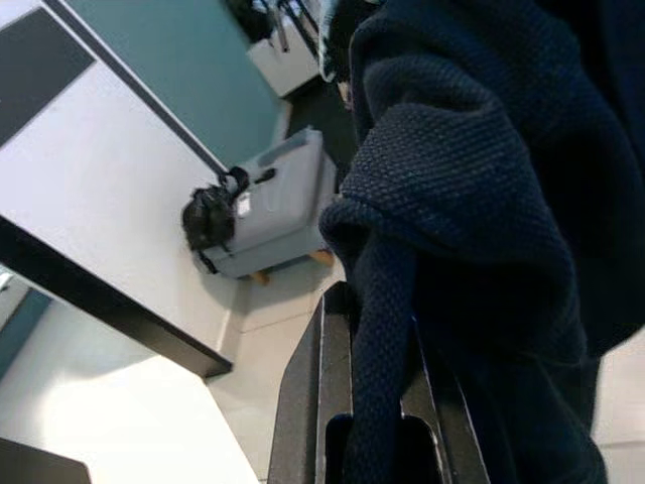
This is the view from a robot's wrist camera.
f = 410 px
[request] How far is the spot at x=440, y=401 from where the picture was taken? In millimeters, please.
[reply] Its depth is about 64 mm.
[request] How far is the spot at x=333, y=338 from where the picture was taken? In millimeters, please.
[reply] Its depth is about 75 mm.
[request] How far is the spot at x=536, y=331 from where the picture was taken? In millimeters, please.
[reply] Its depth is about 81 mm.
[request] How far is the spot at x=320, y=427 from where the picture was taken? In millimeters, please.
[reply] Its depth is about 61 mm.
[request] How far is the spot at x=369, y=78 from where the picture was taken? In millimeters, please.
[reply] Its depth is about 90 mm.
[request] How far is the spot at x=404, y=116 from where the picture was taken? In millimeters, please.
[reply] Its depth is about 74 mm.
